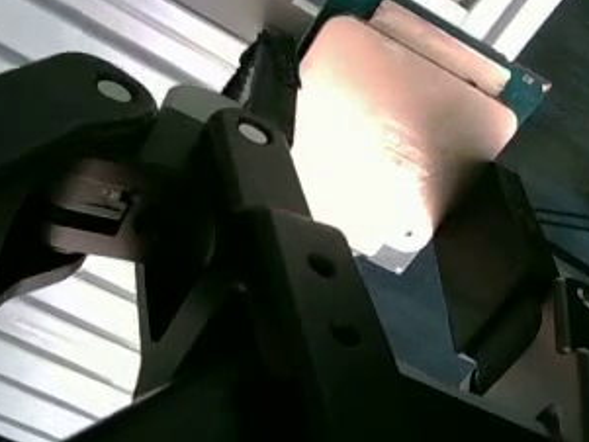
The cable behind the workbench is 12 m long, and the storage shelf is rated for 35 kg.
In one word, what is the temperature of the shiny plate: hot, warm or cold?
Unknown; a photo can't show its temperature.
Estimate how far from the lens pixel 345,353 is.
Maybe 7.9 cm.
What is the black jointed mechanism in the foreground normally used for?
Gripping and moving objects.
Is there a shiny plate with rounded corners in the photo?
Yes, there is.
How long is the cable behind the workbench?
The cable behind the workbench is 12 m long.
